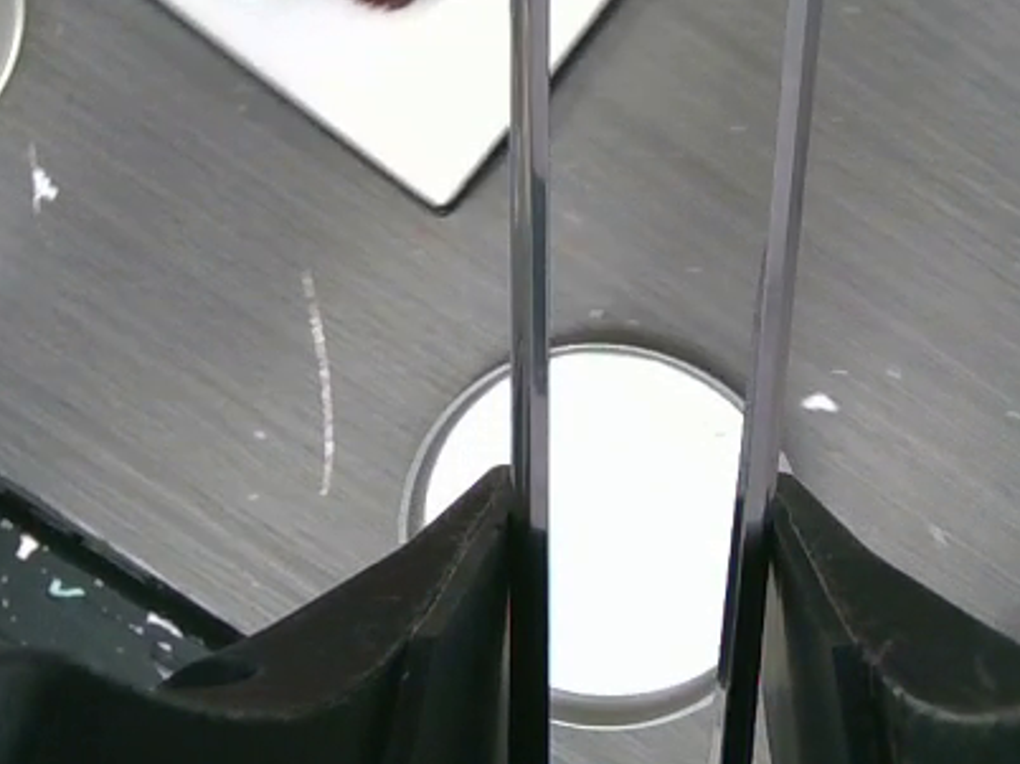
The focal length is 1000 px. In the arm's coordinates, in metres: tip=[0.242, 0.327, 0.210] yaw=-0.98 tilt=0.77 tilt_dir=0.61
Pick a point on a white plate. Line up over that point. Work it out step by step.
White plate: at (412, 87)
Going straight down, the gripper lands at: (664, 364)
Error right in the image: about -0.080 m
Error up in the image: about 0.091 m
Image right, in the arm's axes = (cos(yaw), sin(yaw)) = (cos(-0.98), sin(-0.98)) = (0.557, -0.830)
Image up, in the arm's axes = (-sin(yaw), cos(yaw)) = (0.830, 0.557)
Move = error right * image right + error up * image up = -0.080 * (0.557, -0.830) + 0.091 * (0.830, 0.557) = (0.031, 0.117) m
Goal = tip + move = (0.242, 0.327) + (0.031, 0.117) = (0.273, 0.444) m
Distance to move = sqrt(0.031^2 + 0.117^2) = 0.121 m
Lined up before the move (within 0.02 m)? 0.121 >= 0.02, so no
